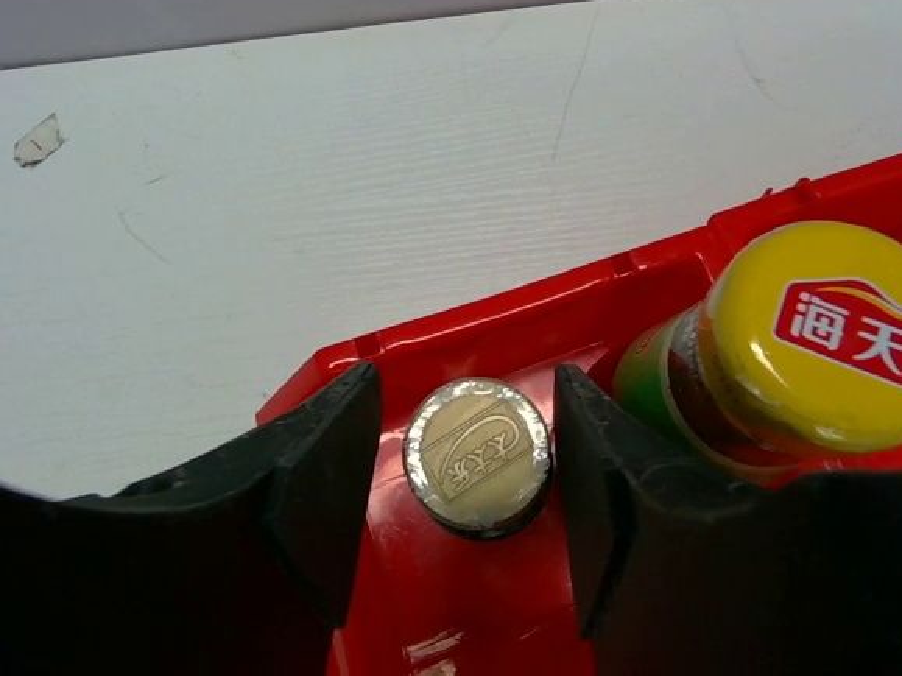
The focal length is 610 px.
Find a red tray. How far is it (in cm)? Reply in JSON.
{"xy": [444, 605], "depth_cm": 24.3}
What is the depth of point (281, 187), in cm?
30.7
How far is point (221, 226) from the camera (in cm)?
30.1
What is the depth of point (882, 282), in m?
0.082
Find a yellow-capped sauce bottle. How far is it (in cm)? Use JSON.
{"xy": [821, 349], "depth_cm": 7.9}
